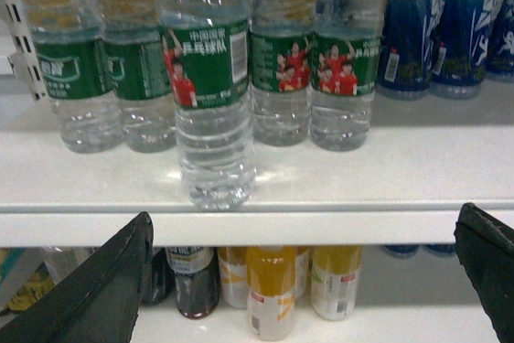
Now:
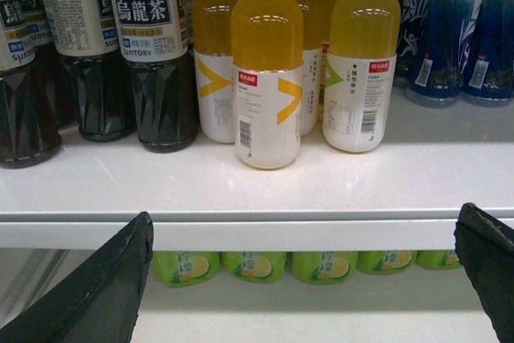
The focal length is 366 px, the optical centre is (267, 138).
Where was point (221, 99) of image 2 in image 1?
[238, 289]
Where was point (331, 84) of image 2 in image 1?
[317, 283]
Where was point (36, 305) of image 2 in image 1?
on the gripper
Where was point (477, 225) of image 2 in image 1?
on the gripper
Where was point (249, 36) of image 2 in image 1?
[259, 276]
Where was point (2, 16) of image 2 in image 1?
hidden
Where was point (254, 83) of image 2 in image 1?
[262, 302]
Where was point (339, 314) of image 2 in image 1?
out of view
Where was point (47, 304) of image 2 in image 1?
on the gripper
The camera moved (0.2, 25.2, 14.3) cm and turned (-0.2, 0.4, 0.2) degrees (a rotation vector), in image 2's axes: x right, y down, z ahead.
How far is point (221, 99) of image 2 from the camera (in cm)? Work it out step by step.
In image 1: (238, 289)
Lens distortion: small
Without the rotation = (238, 289) rotated by (0.2, -0.4, -0.2) degrees = (236, 288)
Parallax in y = 288 - 99 = 189 px
Pixels from centre = 288 - 138 = 150 px
Depth = (focal length × move down - pixels from centre × move ahead) / parallax = (366 × 25.2 - 150 × 14.3) / 189 = (9223.2 - 2145) / 189 = 7078.2 / 189 = 37.5 cm
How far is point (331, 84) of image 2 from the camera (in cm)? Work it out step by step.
In image 1: (317, 283)
Lens distortion: small
Without the rotation = (317, 283) rotated by (0.2, -0.4, -0.2) degrees = (315, 281)
Parallax in y = 281 - 84 = 197 px
Pixels from centre = 281 - 138 = 143 px
Depth = (focal length × move down - pixels from centre × move ahead) / parallax = (366 × 25.2 - 143 × 14.3) / 197 = (9223.2 - 2044.9) / 197 = 7178.3 / 197 = 36.4 cm
